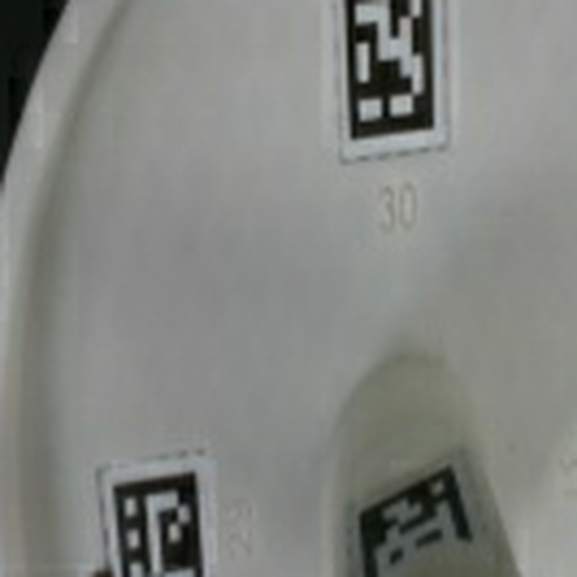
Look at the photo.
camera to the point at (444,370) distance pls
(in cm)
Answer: ~16.8 centimeters
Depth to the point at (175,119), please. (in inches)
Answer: ~6.3 inches
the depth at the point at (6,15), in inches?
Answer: ~6.3 inches
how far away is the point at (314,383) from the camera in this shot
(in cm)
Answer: ~16.9 centimeters
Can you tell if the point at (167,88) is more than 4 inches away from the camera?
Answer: yes
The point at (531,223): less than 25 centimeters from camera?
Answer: yes
